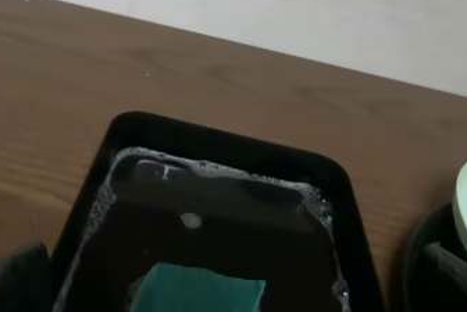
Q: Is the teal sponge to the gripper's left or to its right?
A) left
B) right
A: A
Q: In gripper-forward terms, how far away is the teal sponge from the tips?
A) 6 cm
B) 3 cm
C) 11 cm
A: C
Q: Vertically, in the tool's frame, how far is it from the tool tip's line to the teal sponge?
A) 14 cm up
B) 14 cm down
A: B
